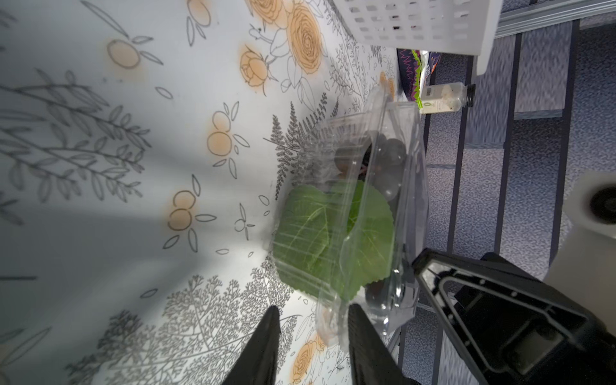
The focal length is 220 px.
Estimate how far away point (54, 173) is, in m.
0.063
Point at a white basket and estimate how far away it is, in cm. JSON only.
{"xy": [439, 26], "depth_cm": 14.4}
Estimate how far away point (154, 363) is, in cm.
8.9
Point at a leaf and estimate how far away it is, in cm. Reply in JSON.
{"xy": [99, 12], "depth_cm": 6.7}
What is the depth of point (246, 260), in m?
0.125
